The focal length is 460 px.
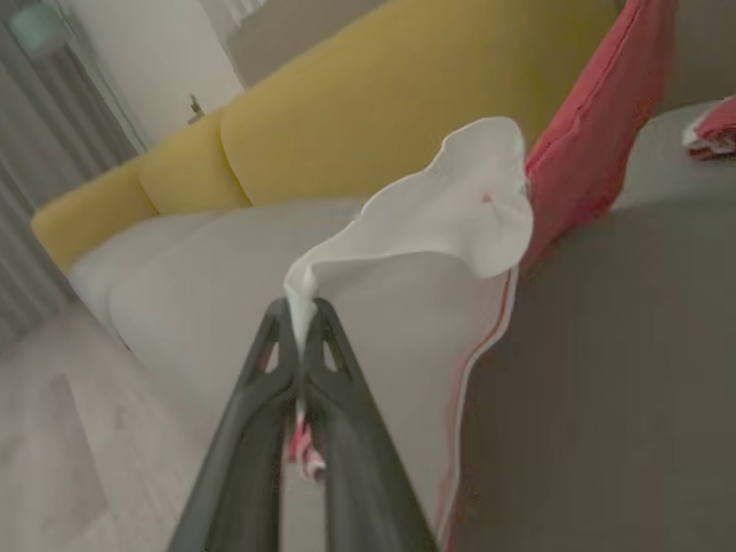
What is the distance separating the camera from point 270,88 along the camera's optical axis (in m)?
1.21

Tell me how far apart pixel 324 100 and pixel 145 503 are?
38.68 inches

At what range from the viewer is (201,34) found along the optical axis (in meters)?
1.75

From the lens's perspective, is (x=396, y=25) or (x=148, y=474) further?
(x=148, y=474)

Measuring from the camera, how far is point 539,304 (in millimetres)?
406

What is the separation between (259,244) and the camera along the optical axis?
3.175 feet

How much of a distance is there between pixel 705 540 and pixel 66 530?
1.22 meters

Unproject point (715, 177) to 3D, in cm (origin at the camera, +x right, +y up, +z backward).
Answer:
(32.3, 9.3, -47.1)

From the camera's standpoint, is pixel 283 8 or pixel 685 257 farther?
pixel 283 8

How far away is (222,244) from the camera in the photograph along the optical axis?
3.631 ft

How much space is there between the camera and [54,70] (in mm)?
2864

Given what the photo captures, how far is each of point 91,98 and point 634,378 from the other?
3.71m

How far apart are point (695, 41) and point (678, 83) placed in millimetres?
69

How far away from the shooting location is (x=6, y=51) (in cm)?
266.4

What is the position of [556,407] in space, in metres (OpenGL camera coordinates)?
(0.117, -0.083, -0.307)

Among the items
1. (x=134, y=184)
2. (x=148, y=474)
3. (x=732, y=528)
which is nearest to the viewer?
(x=732, y=528)

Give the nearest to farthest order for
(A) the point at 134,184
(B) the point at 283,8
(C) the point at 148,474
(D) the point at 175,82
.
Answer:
(C) the point at 148,474 < (B) the point at 283,8 < (D) the point at 175,82 < (A) the point at 134,184

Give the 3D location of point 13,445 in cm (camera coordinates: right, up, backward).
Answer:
(-125.1, -60.6, -144.5)

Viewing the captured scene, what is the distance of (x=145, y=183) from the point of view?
2.36 metres

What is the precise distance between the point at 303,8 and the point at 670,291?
1.32 metres

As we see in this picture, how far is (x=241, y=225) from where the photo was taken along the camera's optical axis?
1235mm

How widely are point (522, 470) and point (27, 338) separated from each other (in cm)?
336.1

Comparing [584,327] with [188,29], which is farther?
[188,29]
